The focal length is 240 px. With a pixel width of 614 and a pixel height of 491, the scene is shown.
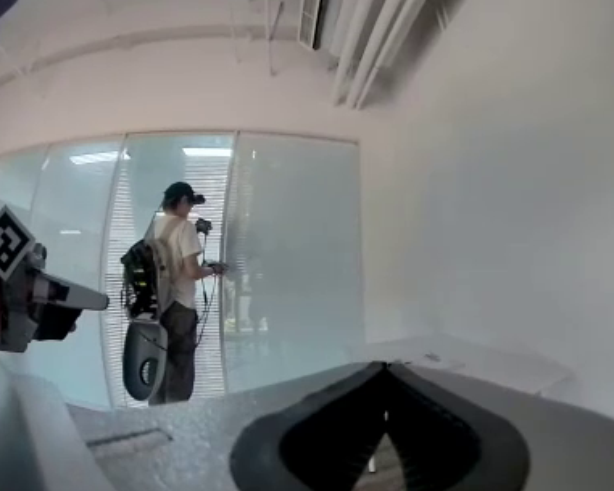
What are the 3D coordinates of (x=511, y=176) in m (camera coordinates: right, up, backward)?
(0.694, 0.253, -0.632)

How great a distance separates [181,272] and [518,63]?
6.069 ft

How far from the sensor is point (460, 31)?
86.7 cm

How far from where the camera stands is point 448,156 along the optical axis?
3.427ft

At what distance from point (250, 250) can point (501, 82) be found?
1.752 m

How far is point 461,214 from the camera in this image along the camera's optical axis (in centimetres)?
94.6

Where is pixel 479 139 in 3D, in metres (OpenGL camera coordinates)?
(0.703, 0.469, -0.809)

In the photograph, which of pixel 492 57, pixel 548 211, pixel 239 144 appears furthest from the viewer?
pixel 239 144

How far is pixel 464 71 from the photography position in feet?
2.856

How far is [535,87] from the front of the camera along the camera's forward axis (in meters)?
0.478

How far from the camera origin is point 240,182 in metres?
1.853

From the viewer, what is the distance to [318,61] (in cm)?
199.9

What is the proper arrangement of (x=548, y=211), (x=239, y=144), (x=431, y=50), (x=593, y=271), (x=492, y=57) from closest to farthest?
(x=593, y=271) < (x=548, y=211) < (x=492, y=57) < (x=431, y=50) < (x=239, y=144)

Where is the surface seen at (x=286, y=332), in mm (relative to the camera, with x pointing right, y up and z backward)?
(-167, -621, -1750)

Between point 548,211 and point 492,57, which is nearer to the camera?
point 548,211

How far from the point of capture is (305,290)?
1786 millimetres

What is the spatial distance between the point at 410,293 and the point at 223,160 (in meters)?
1.680

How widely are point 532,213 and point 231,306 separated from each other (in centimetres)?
180.6

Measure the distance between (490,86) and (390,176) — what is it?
3.864 feet

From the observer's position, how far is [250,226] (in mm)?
1821

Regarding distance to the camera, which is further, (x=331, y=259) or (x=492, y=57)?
(x=331, y=259)

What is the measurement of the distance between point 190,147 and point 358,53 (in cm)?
142.9

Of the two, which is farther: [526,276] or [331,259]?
[331,259]
